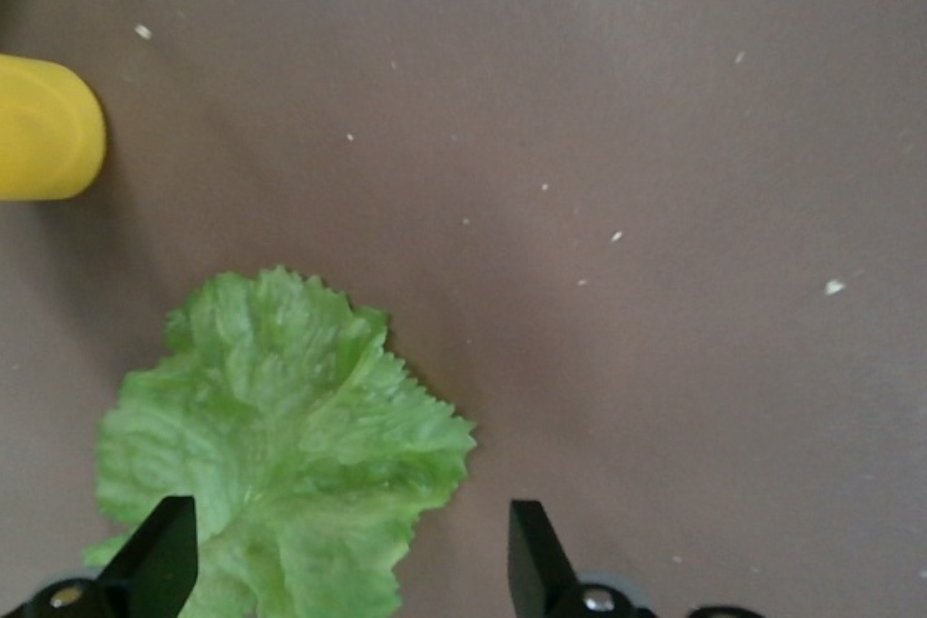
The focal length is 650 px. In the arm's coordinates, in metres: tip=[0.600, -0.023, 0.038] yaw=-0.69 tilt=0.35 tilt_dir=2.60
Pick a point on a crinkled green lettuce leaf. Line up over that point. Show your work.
Crinkled green lettuce leaf: pixel (313, 452)
Going straight down, the gripper lands at: (398, 469)
Gap right in the picture ≈ -0.028 m
Gap up in the picture ≈ 0.003 m
Picture right, in the arm's axes = (cos(yaw), sin(yaw)) = (cos(-0.69), sin(-0.69)) = (0.771, -0.637)
Picture up, in the arm's axes = (-sin(yaw), cos(yaw)) = (0.637, 0.771)
Move = gap right × picture right + gap up × picture up = -0.028 × (0.771, -0.637) + 0.003 × (0.637, 0.771) = (-0.020, 0.020) m
Goal = tip + move = (0.600, -0.023) + (-0.020, 0.020) = (0.580, -0.003) m
Length of the move = √((-0.020)² + 0.020²) = 0.028 m
Lined up before moving (within 0.02 m)? 0.028 ≥ 0.02, so no
